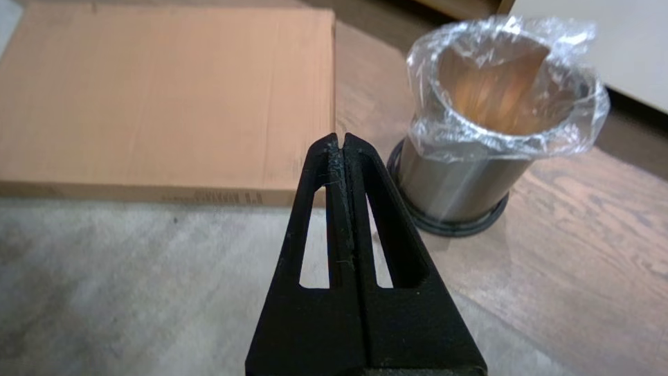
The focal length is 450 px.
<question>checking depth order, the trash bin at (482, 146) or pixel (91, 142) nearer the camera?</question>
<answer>the trash bin at (482, 146)</answer>
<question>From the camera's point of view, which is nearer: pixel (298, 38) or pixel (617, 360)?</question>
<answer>pixel (617, 360)</answer>
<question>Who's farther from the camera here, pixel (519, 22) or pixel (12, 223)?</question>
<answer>pixel (12, 223)</answer>
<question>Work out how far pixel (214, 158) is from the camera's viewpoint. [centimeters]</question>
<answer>80.6 centimeters</answer>
